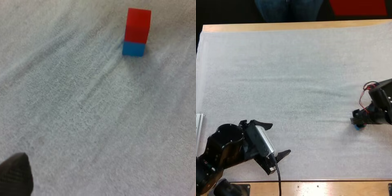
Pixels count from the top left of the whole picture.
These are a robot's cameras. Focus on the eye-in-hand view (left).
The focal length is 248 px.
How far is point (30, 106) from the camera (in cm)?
40.4
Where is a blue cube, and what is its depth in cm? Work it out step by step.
Position in the image: (133, 48)
Endpoints: (122, 48), (143, 50)
Size in the image = sqrt((143 - 122)**2 + (50 - 48)**2) = 21 px
Real size ~ 3.8 cm
Distance from the camera = focal length * real size / size in the image = 248 * 3.8 / 21 = 44.9 cm
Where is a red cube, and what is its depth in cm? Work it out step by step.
Position in the image: (138, 25)
Endpoints: (126, 24), (149, 27)
Size in the image = sqrt((149 - 126)**2 + (27 - 24)**2) = 23 px
Real size ~ 3.8 cm
Distance from the camera = focal length * real size / size in the image = 248 * 3.8 / 23 = 41.0 cm
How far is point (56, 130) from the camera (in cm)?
38.4
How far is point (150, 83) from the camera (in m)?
0.431
